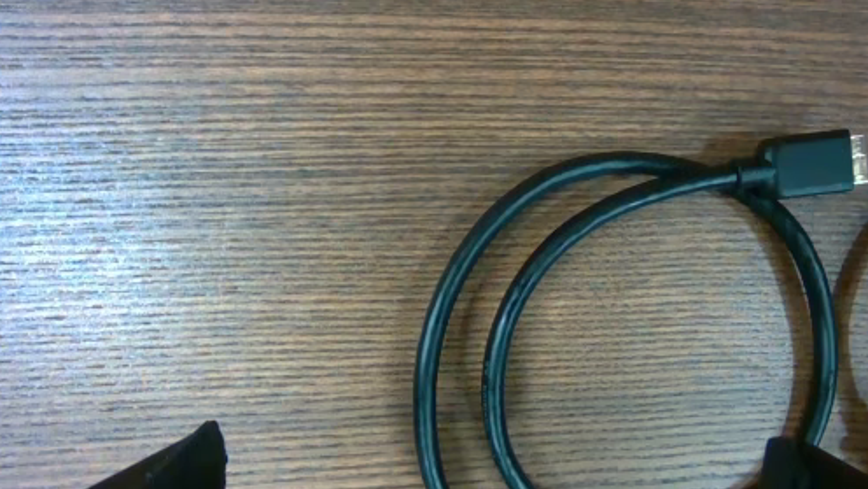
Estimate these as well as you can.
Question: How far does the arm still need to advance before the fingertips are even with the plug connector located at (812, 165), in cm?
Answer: 6.4

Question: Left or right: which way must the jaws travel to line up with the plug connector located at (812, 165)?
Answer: right

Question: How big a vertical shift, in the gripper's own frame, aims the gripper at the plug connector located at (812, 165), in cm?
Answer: 3.4 up

